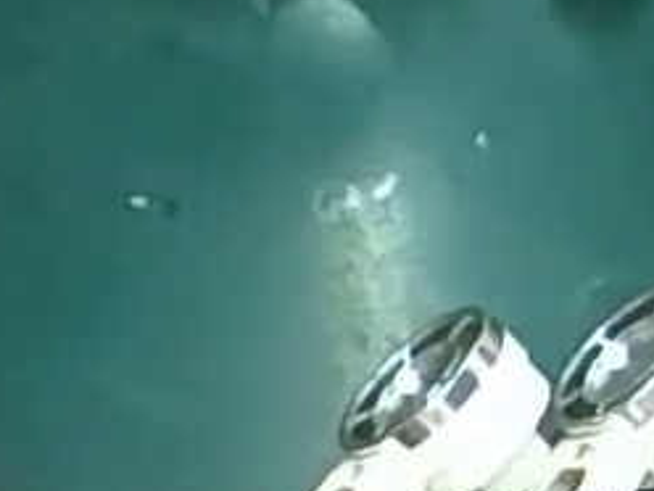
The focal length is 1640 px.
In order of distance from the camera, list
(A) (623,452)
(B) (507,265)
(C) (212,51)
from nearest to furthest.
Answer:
(A) (623,452)
(B) (507,265)
(C) (212,51)

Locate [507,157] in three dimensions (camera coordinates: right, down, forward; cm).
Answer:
(4.5, -2.2, 40.7)

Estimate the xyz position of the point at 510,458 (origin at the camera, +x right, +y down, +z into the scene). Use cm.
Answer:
(3.5, 4.1, 31.6)

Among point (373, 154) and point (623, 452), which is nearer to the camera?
point (623, 452)

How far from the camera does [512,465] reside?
32.1 cm

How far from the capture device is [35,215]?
15.84 inches

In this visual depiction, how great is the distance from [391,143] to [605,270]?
6.5 cm

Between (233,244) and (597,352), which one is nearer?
(597,352)

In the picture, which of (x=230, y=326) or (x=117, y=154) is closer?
(x=230, y=326)

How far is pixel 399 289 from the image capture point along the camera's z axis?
37.8cm

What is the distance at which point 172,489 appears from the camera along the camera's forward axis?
34.2cm

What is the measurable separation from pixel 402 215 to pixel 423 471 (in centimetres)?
10.3

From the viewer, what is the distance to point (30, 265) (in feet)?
1.283

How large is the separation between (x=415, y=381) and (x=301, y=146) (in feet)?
0.323

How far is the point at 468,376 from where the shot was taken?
0.319m

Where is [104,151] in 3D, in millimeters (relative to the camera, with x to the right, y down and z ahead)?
(-57, -24, 415)

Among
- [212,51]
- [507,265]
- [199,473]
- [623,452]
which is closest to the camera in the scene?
[623,452]

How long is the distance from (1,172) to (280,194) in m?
0.072

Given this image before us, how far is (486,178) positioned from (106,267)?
95 millimetres

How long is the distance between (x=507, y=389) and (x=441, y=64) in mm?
135

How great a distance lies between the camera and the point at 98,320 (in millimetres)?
377

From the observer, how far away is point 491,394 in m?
0.316

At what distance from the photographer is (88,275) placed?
1.269ft
